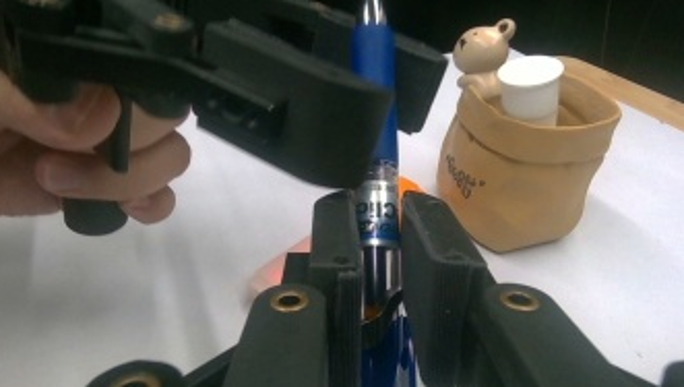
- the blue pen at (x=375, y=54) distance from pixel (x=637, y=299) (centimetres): 19.8
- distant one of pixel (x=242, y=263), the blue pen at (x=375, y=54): pixel (x=242, y=263)
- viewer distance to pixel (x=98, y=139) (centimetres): 13.1
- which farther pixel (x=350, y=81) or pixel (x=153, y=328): pixel (x=153, y=328)
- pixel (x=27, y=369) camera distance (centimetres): 18.0
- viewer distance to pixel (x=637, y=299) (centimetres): 22.3
